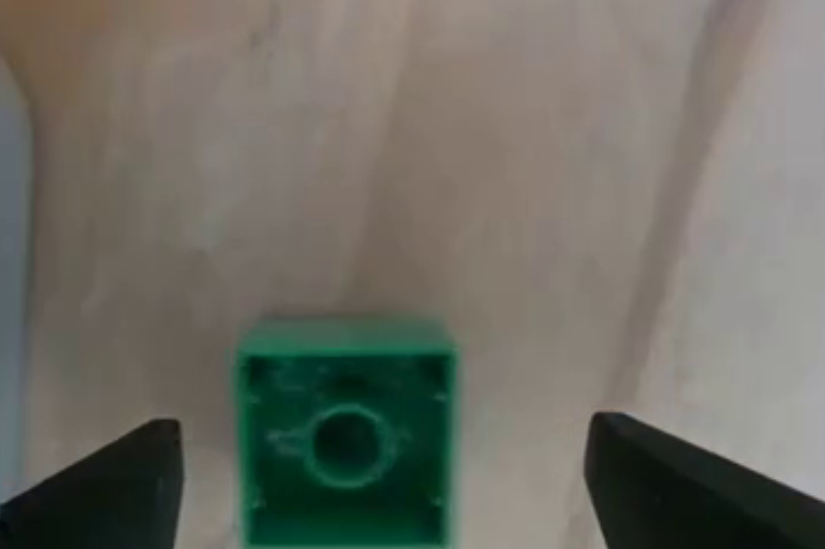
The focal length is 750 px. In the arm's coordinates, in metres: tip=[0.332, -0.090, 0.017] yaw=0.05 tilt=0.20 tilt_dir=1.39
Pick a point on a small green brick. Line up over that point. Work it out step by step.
Small green brick: at (346, 441)
Spot straight below the gripper: (377, 436)
Error right in the image ≈ -0.004 m
Error up in the image ≈ -0.002 m
Image right, in the arm's axes = (cos(yaw), sin(yaw)) = (cos(0.05), sin(0.05)) = (0.999, 0.050)
Image up, in the arm's axes = (-sin(yaw), cos(yaw)) = (-0.050, 0.999)
Move = error right × image right + error up × image up = -0.004 × (0.999, 0.050) + (-0.002) × (-0.050, 0.999) = (-0.004, -0.002) m
Goal = tip + move = (0.332, -0.090) + (-0.004, -0.002) = (0.328, -0.092) m
Length of the move = √((-0.004)² + (-0.002)²) = 0.004 m
Lined up before the move (within 0.02 m)? 0.004 < 0.02, so yes
